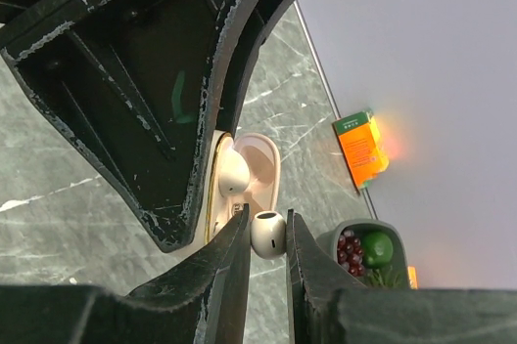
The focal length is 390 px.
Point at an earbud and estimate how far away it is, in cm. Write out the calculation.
Position in the image: (268, 225)
Edge pixels: (268, 211), (268, 259)
Apparent span = 259 - 211 = 48 px
Real span ≈ 1.8 cm
Distance from the camera = focal length × real span / apparent span = 390 × 1.8 / 48 = 14.6 cm
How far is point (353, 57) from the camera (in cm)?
78.2
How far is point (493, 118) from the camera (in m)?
0.672
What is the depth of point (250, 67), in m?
0.162
